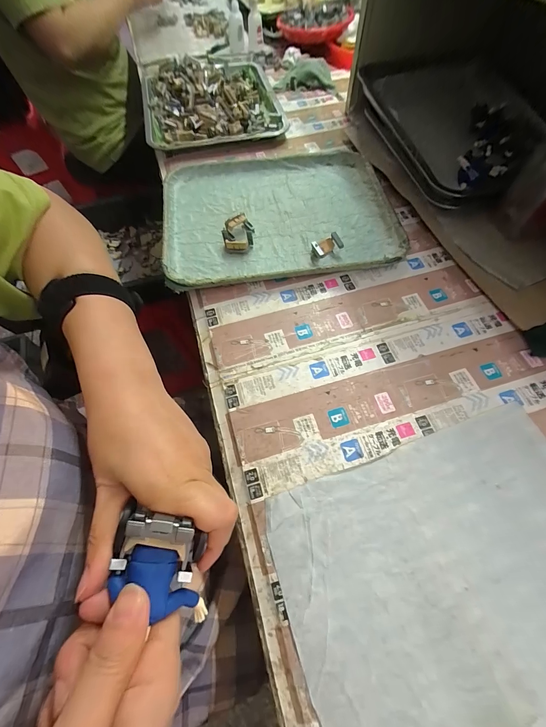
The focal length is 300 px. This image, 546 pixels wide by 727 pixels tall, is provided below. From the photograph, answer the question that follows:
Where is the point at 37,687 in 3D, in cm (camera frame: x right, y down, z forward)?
(-11.3, 15.6, 14.3)

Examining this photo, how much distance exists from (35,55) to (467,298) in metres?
1.092

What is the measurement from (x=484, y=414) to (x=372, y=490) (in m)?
0.151

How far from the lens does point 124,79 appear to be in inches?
32.50

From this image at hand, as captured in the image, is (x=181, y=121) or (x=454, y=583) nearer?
(x=454, y=583)

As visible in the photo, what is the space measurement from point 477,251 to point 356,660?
19.16 inches

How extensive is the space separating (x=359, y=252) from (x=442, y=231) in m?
0.126

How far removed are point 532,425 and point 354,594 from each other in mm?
252

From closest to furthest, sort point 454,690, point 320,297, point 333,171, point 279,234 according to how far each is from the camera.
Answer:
point 454,690 → point 320,297 → point 279,234 → point 333,171

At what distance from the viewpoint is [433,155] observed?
55.6cm

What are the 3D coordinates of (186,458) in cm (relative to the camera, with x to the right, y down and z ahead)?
(-5.2, 5.7, 17.8)

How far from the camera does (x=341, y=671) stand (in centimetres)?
23.4

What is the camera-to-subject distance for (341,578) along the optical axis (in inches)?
10.20

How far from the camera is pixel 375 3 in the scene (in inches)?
18.59

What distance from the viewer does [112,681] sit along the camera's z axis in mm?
122

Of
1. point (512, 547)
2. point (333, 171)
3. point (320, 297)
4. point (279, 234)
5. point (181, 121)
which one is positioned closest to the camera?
point (512, 547)

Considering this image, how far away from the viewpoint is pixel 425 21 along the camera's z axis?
1.959ft

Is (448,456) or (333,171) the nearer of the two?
(448,456)

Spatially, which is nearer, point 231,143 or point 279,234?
point 279,234

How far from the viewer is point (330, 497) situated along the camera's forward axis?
0.947 feet

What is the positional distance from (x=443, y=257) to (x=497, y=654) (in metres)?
0.431

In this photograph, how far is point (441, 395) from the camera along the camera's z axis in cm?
33.5

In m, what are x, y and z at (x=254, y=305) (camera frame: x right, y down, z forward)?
(-0.024, -0.077, 0.395)
